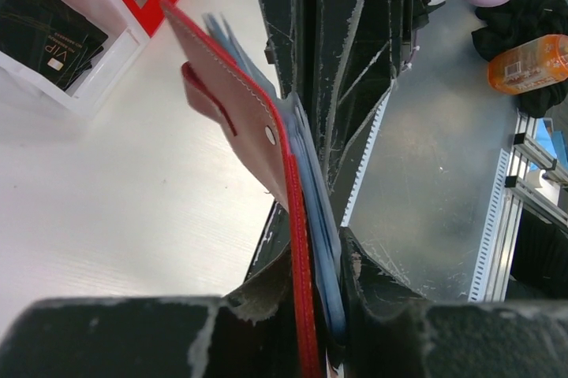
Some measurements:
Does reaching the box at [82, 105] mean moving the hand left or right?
From what I can see, left.
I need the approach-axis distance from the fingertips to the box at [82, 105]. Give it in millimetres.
Still 206 millimetres.
